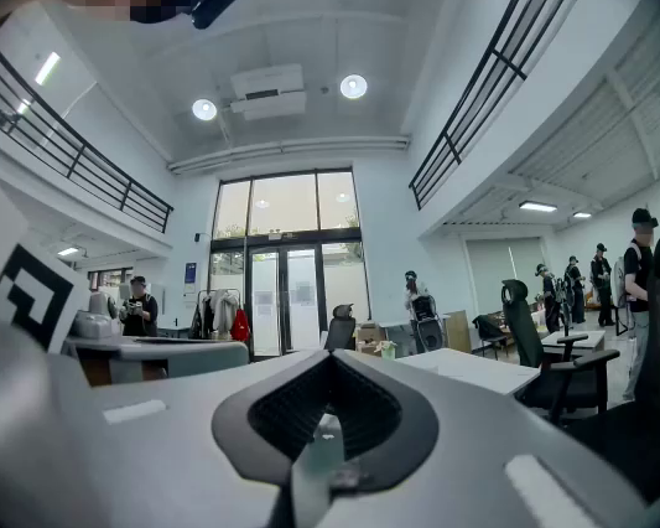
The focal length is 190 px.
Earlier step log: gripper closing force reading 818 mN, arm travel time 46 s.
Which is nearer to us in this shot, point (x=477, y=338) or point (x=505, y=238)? point (x=477, y=338)
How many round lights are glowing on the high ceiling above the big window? Two
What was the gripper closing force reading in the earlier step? 818 mN
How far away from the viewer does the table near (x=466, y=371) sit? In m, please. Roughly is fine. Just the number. 0.7
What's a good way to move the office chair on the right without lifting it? Hold its backrest and push it gently
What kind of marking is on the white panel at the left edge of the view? A bold black-and-white geometric pattern
